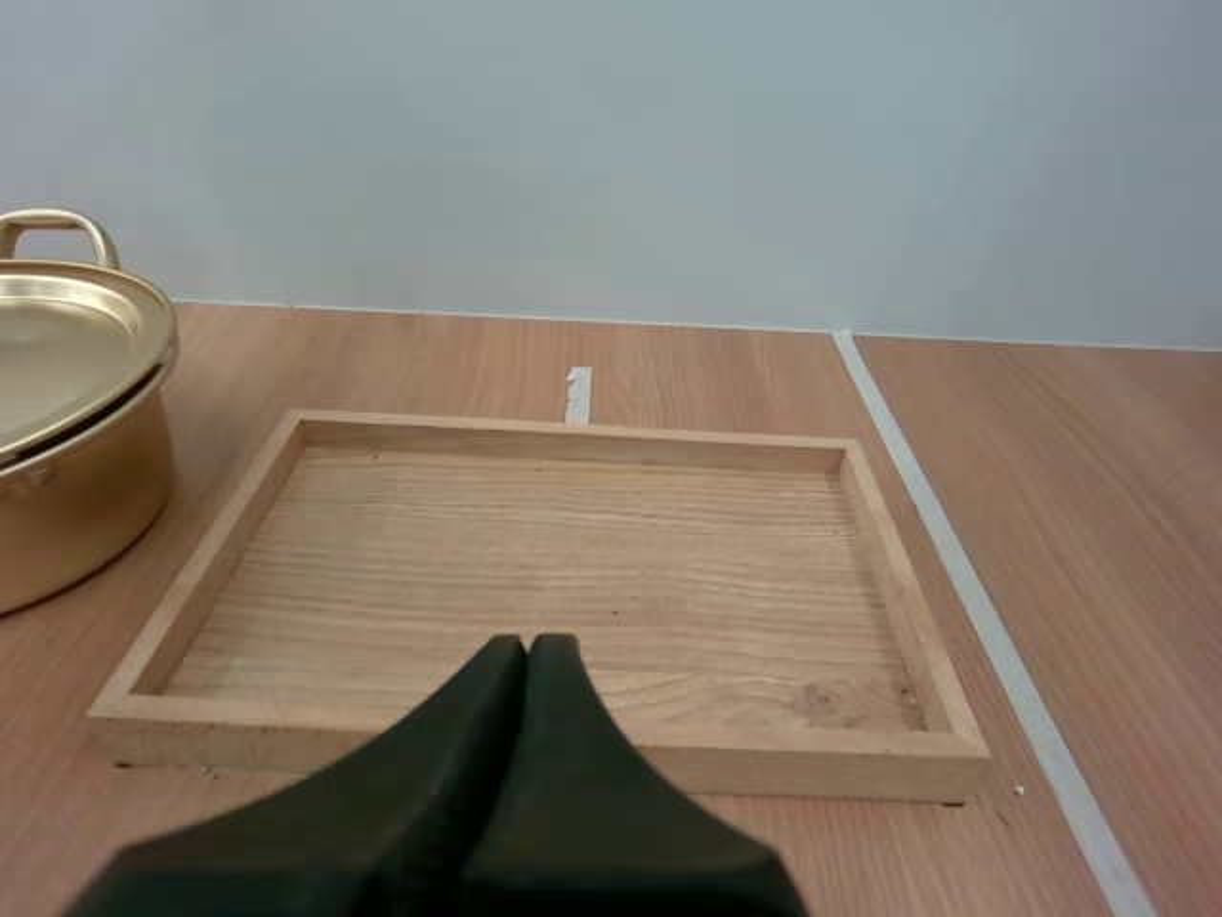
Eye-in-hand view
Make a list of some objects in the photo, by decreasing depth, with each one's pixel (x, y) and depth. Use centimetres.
- gold metal pot: [86, 354], 27.4 cm
- wooden tray: [751, 612], 27.4 cm

